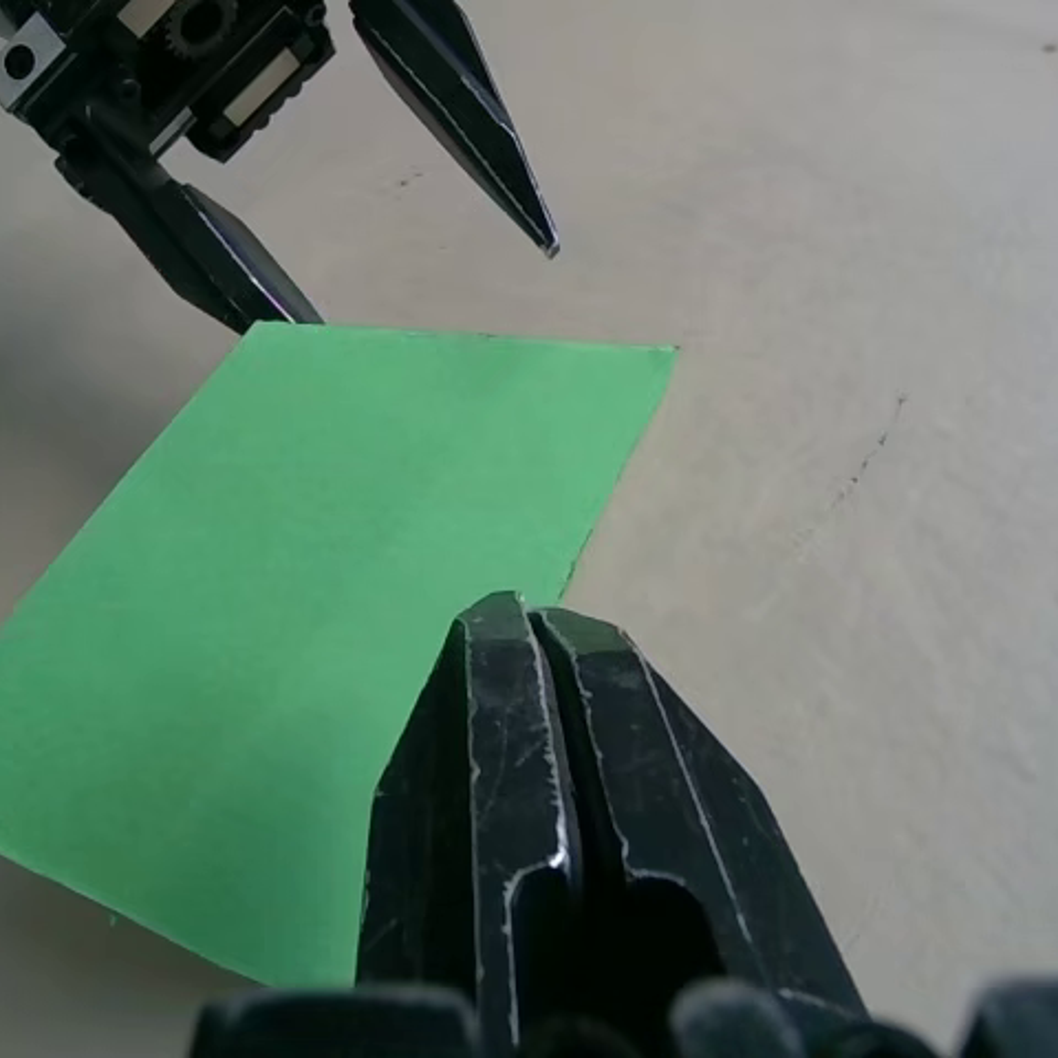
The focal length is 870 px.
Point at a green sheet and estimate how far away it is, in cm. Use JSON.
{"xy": [170, 737], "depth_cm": 12.7}
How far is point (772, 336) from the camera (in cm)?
19.0
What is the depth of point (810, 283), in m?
0.197
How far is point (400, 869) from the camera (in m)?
0.061
